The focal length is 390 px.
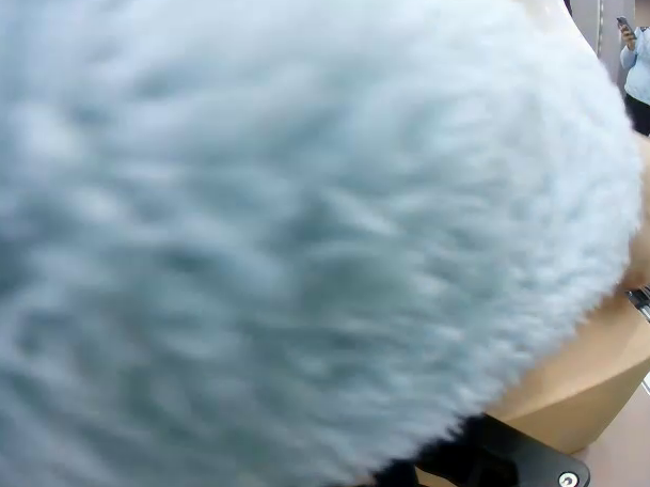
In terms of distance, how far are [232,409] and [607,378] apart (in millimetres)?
180

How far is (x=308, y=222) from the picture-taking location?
0.199 feet

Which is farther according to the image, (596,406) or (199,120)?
(596,406)

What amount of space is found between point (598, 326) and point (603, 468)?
0.391 feet

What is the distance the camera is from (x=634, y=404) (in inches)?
8.78

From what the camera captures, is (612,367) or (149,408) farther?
(612,367)

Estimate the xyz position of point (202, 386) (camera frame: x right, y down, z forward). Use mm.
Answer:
(-20, 24, 59)

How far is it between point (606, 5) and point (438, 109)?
3645mm

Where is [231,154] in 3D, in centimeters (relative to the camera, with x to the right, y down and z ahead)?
(-1.5, -1.4, 5.8)

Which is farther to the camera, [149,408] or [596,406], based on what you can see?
[596,406]

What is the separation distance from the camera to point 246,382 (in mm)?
60

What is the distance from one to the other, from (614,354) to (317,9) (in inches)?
8.15

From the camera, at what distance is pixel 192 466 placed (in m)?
0.060

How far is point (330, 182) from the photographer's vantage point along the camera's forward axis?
0.199 feet

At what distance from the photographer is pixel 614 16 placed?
2.076 m

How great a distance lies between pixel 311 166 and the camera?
60mm

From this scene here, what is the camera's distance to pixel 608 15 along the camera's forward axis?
7.002ft

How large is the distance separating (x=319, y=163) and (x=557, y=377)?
161 millimetres

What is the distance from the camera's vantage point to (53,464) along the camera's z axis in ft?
0.173

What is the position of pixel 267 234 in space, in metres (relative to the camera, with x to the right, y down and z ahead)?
(-0.009, -0.001, 0.060)

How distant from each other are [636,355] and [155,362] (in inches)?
8.67
